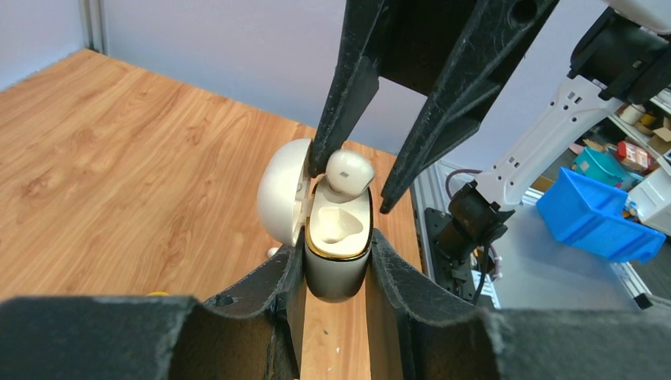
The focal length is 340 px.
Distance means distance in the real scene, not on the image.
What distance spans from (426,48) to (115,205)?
1.498 ft

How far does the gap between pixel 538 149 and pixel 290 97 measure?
523 mm

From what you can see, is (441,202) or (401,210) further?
(441,202)

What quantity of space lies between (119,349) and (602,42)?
0.52 meters

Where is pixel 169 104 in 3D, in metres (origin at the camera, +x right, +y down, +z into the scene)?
(-0.325, -0.166, 0.642)

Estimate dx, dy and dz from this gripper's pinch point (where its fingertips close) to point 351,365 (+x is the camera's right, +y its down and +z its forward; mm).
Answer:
(13, 191, 262)

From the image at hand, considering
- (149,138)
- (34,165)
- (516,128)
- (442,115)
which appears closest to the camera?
(442,115)

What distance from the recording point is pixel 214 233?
476mm

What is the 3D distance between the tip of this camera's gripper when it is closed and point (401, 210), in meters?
0.53

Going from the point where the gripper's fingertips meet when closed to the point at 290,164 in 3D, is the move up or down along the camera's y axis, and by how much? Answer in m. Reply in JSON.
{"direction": "up", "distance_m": 0.027}

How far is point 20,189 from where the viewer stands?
420 mm

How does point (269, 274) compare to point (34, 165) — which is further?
point (34, 165)

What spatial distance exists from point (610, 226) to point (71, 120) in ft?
3.41

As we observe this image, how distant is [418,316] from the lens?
0.06 m

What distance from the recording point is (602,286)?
0.72 meters

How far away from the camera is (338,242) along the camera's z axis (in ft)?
0.35

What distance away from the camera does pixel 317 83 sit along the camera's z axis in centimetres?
75.4

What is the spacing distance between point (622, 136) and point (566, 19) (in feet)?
13.86

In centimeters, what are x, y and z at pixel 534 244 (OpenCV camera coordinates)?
(42.3, 11.2, 74.6)

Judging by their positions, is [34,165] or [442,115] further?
[34,165]

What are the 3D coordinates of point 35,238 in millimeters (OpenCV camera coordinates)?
(-349, 52, 385)

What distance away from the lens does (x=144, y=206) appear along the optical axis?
46.7 cm

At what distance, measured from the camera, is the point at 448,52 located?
0.15 meters

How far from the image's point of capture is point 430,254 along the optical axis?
0.60 metres

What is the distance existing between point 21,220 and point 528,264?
813 mm

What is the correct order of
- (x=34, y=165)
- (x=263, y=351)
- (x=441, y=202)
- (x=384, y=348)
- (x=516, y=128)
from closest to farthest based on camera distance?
1. (x=263, y=351)
2. (x=384, y=348)
3. (x=34, y=165)
4. (x=441, y=202)
5. (x=516, y=128)

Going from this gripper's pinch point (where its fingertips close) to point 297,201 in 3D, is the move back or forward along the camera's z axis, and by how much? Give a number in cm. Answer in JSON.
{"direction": "back", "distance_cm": 4.1}
